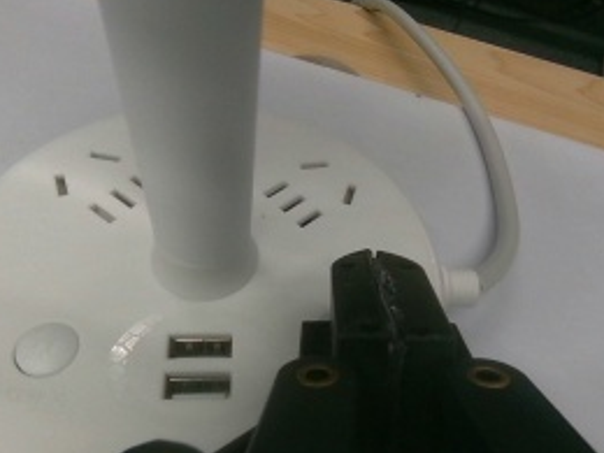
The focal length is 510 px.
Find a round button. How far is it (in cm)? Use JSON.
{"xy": [47, 347], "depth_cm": 10.2}
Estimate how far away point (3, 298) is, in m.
0.106
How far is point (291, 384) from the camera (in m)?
0.072
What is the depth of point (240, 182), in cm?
9.3
